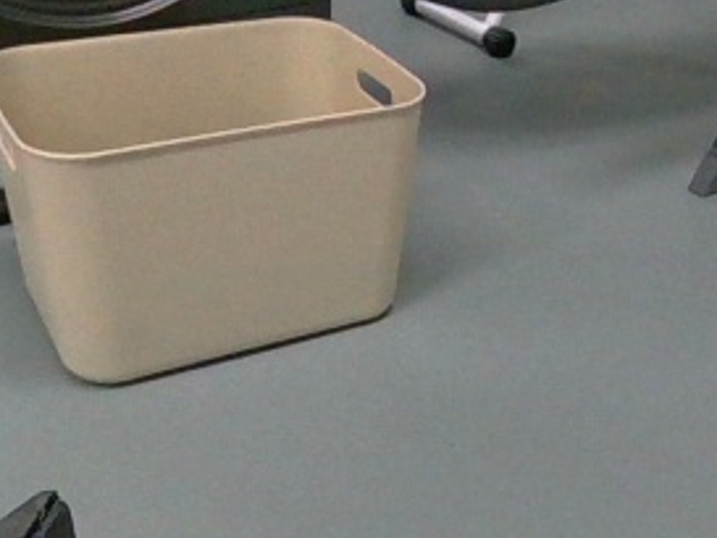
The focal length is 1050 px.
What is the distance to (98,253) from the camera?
916mm

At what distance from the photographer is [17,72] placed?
1071 millimetres

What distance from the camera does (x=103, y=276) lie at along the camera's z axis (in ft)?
3.039

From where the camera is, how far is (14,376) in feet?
3.271

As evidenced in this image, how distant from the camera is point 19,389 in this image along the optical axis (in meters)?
0.977

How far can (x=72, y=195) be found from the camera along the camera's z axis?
88.7 centimetres

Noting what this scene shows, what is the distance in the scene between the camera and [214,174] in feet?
3.027
